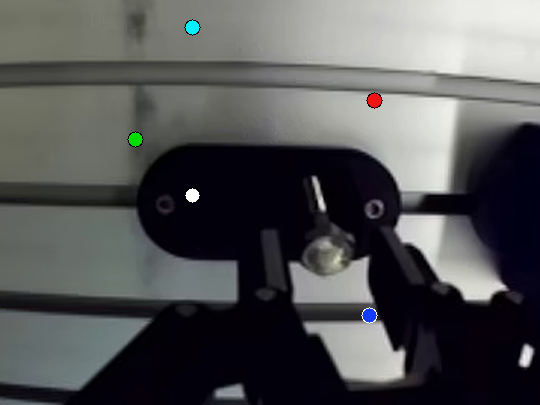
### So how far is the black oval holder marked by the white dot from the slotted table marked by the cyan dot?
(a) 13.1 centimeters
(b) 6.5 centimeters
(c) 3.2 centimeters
(b)

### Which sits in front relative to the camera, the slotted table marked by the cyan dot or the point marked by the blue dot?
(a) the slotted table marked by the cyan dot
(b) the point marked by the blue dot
(a)

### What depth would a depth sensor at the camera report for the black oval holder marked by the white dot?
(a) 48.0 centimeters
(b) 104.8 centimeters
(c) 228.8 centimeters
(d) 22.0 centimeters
(d)

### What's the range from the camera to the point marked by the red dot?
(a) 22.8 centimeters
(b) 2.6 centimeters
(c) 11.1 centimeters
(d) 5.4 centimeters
(a)

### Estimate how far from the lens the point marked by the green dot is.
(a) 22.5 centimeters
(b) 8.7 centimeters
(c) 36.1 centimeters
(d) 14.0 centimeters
(a)

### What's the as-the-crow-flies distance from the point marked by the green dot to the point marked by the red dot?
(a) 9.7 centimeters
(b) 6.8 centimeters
(a)

